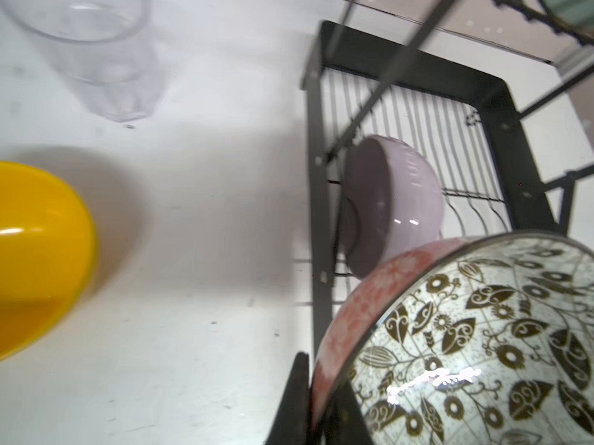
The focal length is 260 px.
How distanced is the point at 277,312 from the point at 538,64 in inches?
28.61

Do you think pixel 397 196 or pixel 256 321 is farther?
pixel 256 321

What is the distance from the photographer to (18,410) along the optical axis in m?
0.187

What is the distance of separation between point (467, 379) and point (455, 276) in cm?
5.0

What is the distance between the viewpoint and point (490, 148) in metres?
0.349

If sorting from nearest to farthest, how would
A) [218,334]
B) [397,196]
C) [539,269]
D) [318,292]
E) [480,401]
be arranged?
[539,269]
[480,401]
[397,196]
[318,292]
[218,334]

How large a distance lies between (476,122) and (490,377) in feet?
1.206

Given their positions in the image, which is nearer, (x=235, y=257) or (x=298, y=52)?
(x=235, y=257)

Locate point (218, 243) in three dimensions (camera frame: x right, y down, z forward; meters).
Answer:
(-0.071, 0.018, 0.246)

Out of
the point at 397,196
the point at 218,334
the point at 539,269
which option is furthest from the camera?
the point at 218,334

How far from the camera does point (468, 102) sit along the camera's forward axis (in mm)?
371

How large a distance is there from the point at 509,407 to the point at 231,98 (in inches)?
12.76

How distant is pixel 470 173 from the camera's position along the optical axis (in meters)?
0.329

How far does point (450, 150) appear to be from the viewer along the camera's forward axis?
0.333 metres

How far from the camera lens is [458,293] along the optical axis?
11.7 cm

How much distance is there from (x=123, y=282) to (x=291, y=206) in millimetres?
155

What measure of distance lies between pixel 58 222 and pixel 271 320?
180 mm

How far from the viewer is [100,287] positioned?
21.6cm

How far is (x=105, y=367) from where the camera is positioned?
20.3 cm

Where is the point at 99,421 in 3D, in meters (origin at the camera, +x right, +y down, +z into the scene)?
(-0.135, 0.128, 0.194)

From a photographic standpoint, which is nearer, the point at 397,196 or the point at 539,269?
the point at 539,269

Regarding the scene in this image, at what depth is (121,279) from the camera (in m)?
0.220

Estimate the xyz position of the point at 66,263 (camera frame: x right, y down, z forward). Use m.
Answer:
(-0.174, 0.029, 0.212)
